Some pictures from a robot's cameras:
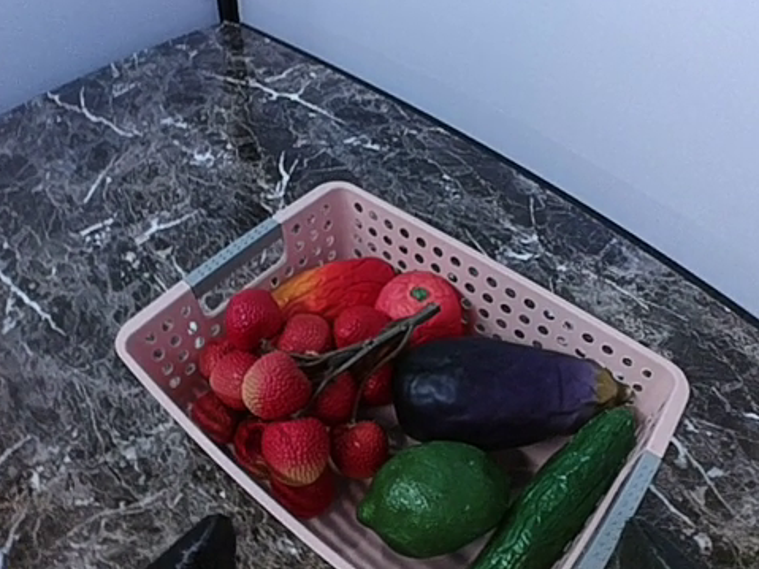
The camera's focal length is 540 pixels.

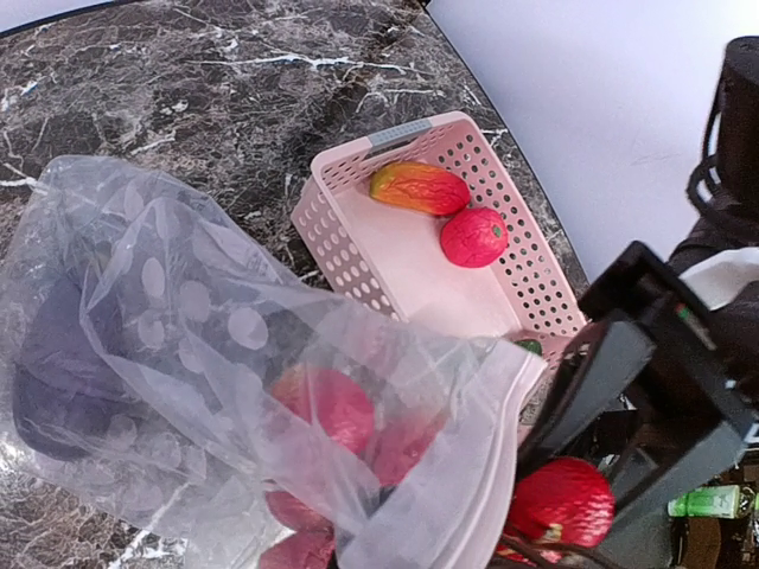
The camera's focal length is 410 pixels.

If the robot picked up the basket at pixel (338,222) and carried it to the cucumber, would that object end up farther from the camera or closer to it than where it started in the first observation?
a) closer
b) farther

a) closer

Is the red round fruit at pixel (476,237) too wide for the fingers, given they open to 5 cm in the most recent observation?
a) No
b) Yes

b) Yes

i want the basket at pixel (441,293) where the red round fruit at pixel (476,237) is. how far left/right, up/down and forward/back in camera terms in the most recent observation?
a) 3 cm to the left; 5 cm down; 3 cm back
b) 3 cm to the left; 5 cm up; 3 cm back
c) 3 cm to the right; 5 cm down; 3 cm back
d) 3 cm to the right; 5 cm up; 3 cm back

d) 3 cm to the right; 5 cm up; 3 cm back

